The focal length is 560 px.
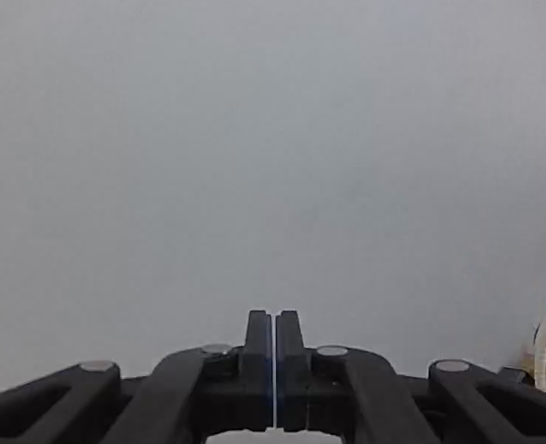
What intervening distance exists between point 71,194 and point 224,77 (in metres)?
0.259

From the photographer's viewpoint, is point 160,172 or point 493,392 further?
point 160,172

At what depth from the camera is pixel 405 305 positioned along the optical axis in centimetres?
74.3

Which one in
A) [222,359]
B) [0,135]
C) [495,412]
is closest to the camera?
[495,412]

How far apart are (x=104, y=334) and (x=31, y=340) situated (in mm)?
110

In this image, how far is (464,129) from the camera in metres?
0.738

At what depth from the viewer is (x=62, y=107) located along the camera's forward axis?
703 millimetres

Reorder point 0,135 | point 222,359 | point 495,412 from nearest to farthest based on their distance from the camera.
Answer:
point 495,412
point 222,359
point 0,135

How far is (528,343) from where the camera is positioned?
0.752 meters

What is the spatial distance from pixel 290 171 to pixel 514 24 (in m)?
0.408

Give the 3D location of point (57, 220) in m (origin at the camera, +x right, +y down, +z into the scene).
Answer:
(-0.291, 0.000, 0.710)

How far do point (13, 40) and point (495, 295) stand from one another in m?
0.781

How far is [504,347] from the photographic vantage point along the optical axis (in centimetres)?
75.2

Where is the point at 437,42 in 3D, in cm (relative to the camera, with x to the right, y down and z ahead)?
(23.3, -25.2, 73.1)

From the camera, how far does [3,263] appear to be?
707 mm

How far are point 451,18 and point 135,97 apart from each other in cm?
46.1

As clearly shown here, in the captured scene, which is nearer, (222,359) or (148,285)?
(222,359)

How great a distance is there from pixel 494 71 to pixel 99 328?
2.179 feet

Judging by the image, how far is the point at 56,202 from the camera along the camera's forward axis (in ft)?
2.325

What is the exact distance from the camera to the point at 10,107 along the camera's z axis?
0.697 m

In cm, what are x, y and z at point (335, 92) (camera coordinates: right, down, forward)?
(8.4, -17.3, 72.6)

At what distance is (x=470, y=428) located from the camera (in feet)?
0.245

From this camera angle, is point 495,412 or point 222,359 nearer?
point 495,412
